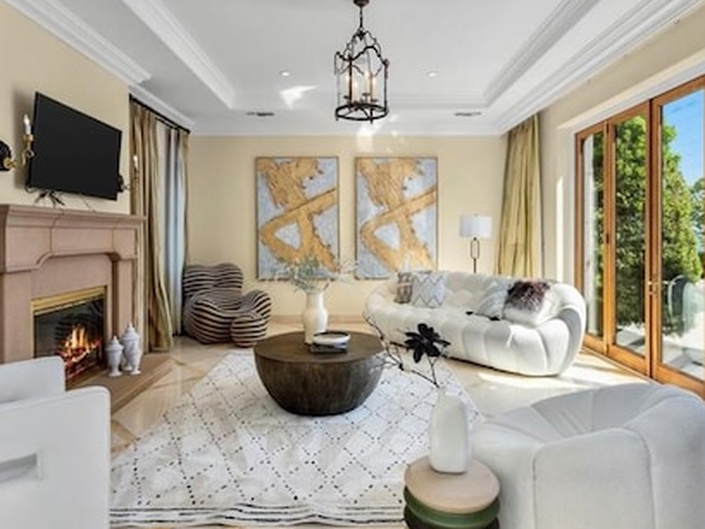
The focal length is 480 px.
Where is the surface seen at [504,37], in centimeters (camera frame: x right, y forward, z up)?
(131, 401, 196)

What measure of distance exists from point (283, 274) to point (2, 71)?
4057 millimetres

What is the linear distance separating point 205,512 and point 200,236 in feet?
16.0

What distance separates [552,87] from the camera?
15.4 ft

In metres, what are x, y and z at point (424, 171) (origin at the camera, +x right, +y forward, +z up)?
(1.00, 6.50, 1.28)

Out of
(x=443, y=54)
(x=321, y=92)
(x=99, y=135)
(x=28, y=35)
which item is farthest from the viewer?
(x=321, y=92)

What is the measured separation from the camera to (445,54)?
4.41 m

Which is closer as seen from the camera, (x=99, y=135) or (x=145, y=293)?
(x=99, y=135)

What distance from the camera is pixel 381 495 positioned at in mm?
2345

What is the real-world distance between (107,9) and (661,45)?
400 cm

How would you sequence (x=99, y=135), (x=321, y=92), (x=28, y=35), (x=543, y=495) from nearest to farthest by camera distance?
(x=543, y=495), (x=28, y=35), (x=99, y=135), (x=321, y=92)

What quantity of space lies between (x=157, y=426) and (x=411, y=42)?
3.59 meters

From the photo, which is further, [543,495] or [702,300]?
[702,300]

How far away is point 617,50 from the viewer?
3734 millimetres

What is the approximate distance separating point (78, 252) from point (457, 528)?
315 centimetres

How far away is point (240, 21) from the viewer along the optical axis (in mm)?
3686

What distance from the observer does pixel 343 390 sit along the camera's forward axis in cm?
314

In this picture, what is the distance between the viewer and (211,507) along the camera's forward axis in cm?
225

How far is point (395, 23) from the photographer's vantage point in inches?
146

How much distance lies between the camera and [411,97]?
570 centimetres

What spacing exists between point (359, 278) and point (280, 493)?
14.3ft

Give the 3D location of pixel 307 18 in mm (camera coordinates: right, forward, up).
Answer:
(-344, 3624, 1909)

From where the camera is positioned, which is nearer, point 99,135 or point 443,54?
point 99,135
